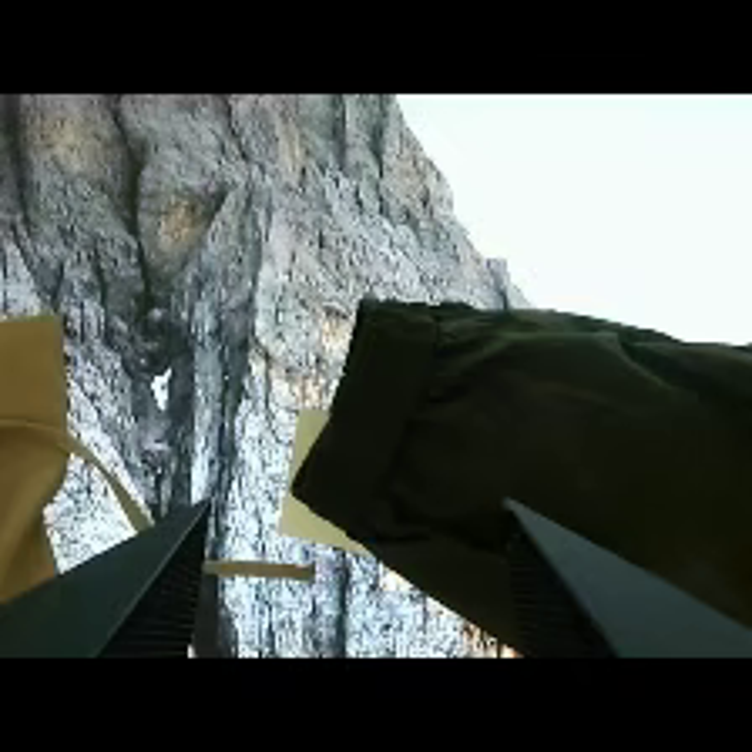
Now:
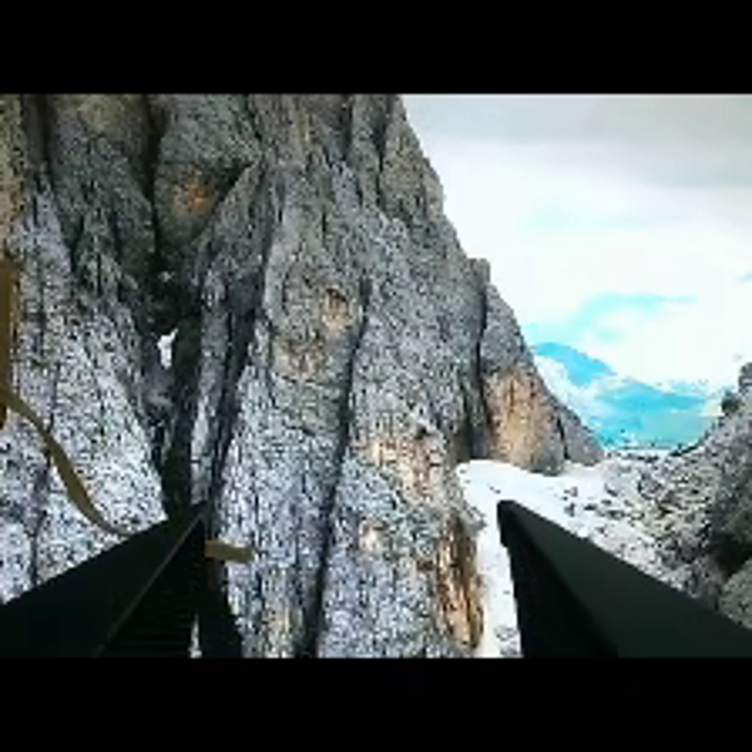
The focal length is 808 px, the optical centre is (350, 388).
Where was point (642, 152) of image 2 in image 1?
[684, 122]
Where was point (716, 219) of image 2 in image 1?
out of view
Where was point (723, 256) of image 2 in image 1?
out of view
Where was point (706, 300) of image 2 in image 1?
out of view
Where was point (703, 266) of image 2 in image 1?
out of view
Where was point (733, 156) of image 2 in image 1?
out of view
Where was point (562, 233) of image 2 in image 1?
[608, 215]
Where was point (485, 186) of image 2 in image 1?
[523, 176]
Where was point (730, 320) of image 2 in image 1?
out of view
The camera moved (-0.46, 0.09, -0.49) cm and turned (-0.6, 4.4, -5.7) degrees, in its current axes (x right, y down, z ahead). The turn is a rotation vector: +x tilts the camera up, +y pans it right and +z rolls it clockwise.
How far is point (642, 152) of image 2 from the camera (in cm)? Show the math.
In image 1: (684, 122)
Lens distortion: small
Corrected for the turn = (684, 122) rotated by (0.6, -4.4, 5.7) degrees = (639, 151)
Shift in x = 639 - 642 = -3 px, too small to triangulate
Depth by eye ≈ 65.0 cm
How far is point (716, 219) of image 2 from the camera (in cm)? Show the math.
In image 1: out of view, so can't triangulate
Depth by eye ≈ 63.0 cm
